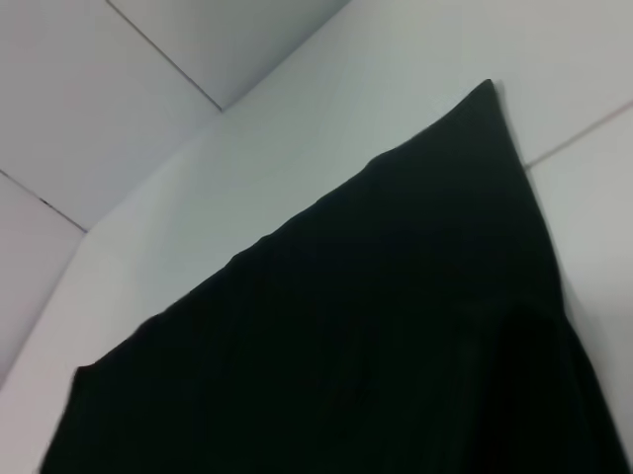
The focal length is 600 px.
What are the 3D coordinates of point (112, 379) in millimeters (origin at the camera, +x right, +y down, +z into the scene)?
(-206, 139, 592)

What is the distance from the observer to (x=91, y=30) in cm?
91.4

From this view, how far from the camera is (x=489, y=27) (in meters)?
0.50

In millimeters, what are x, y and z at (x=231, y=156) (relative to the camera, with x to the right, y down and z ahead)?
(-122, -111, 808)

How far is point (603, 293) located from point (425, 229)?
130 mm

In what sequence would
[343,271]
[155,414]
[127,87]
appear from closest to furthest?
[343,271] → [155,414] → [127,87]

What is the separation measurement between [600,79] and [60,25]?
823mm

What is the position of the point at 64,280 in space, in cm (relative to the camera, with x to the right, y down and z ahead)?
(-45.6, 7.6, 107.0)

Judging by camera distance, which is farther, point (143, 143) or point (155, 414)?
point (143, 143)

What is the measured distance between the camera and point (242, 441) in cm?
36.9

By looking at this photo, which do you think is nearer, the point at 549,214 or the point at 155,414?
the point at 549,214

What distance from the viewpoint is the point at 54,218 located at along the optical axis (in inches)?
45.30

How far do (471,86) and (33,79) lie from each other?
790 millimetres

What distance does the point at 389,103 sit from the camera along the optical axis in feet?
1.79

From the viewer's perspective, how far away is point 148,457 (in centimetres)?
44.3

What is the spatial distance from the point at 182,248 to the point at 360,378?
1.442ft

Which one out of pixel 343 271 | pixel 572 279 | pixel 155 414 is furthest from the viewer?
pixel 155 414

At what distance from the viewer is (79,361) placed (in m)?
0.73

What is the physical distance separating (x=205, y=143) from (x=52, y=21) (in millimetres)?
283

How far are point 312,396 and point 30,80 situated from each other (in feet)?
2.81

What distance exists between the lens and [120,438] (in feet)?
1.63

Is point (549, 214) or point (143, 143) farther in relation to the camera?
point (143, 143)

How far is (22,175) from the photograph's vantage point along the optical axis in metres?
1.10
